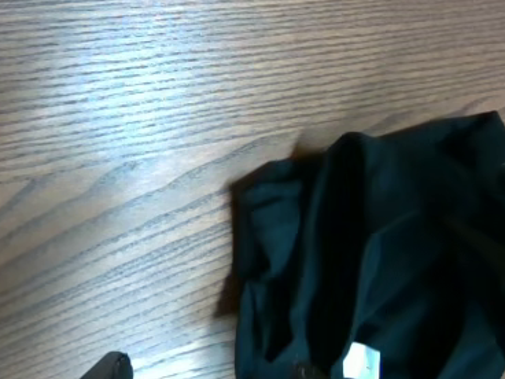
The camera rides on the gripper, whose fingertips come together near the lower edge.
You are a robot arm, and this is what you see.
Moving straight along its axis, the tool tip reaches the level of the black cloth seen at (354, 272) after 126mm.
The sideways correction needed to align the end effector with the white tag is 89mm to the right.
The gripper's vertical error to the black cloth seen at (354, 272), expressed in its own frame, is 56mm down.
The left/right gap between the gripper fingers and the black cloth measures 75mm to the right.
